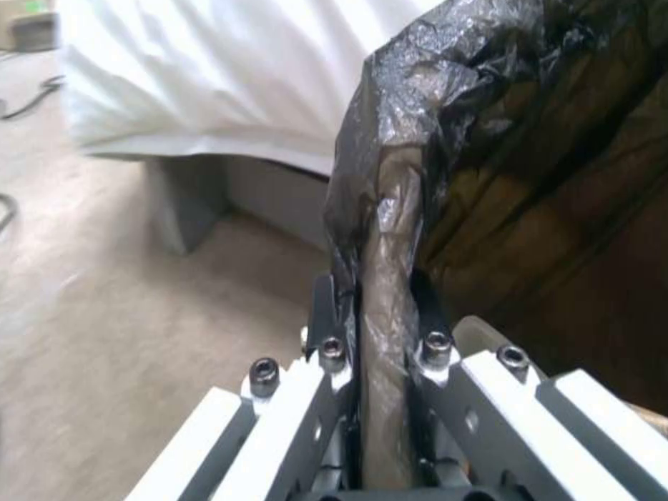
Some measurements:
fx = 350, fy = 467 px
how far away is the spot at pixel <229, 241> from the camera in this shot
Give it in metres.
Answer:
approx. 0.680 m
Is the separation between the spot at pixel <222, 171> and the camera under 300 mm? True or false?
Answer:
false
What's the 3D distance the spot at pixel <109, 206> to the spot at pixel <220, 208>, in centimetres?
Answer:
approx. 26.1 cm
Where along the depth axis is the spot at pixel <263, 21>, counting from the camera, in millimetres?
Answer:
approx. 363 mm
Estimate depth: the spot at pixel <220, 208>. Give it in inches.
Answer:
approx. 27.4 in
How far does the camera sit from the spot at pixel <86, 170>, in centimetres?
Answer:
approx. 83.3 cm
